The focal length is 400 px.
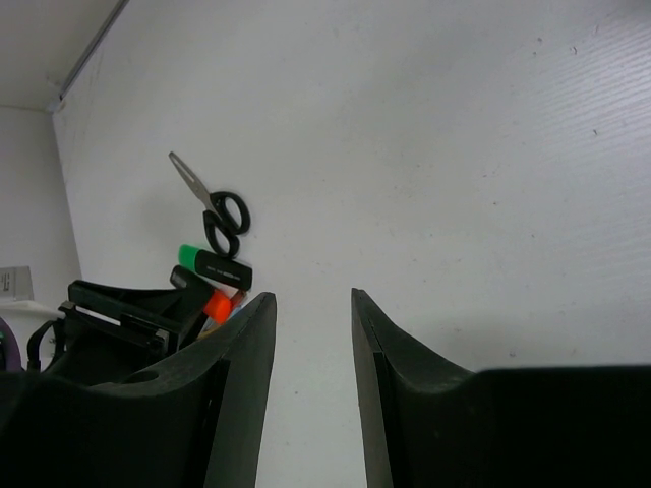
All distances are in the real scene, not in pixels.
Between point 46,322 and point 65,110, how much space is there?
48.4 cm

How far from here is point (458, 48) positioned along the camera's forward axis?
0.793ft

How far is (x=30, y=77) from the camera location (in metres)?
0.623

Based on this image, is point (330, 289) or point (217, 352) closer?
point (217, 352)

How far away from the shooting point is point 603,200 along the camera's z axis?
20.3cm

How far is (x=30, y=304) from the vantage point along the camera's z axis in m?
0.309

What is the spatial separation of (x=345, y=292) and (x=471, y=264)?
0.102 meters

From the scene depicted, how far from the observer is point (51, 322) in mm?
313

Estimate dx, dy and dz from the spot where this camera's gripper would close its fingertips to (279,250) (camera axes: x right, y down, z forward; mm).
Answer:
(-37, -16, 206)

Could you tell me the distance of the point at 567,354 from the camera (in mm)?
219

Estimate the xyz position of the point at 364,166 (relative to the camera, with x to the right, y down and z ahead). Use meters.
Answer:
(0.027, -0.058, 0.291)

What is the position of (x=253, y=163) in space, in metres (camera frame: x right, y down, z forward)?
(-0.067, -0.076, 0.367)

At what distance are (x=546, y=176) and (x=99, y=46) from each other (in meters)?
0.598

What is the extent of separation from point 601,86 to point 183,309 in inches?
13.33

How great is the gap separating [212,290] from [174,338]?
0.082 m

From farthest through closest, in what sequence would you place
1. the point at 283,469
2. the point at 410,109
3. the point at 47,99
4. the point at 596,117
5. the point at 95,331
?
the point at 47,99 > the point at 283,469 > the point at 95,331 > the point at 410,109 > the point at 596,117

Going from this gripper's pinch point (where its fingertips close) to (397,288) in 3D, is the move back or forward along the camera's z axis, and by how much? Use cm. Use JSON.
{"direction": "forward", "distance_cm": 13.5}

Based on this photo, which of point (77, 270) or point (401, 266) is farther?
point (77, 270)

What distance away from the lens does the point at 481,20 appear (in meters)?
0.232

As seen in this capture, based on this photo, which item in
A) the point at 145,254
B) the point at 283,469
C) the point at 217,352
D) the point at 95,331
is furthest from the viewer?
the point at 145,254

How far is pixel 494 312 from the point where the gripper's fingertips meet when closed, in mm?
143

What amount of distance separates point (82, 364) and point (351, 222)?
22.2cm

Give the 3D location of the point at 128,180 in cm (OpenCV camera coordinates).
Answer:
(-26.1, -8.7, 52.5)

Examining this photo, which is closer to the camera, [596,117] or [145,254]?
[596,117]

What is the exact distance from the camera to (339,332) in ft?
1.050

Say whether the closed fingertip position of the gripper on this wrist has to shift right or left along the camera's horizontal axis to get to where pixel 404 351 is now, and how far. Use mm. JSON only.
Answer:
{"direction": "right", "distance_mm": 22}

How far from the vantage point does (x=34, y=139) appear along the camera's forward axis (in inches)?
27.87
